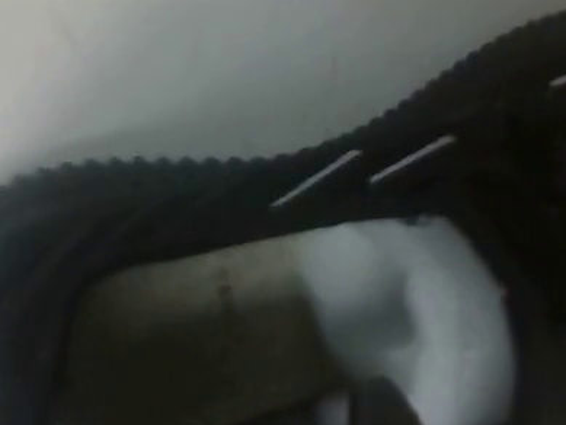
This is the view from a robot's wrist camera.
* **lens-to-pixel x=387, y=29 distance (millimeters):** 196
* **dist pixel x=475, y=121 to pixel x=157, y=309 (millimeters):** 76
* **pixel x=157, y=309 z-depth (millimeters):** 175
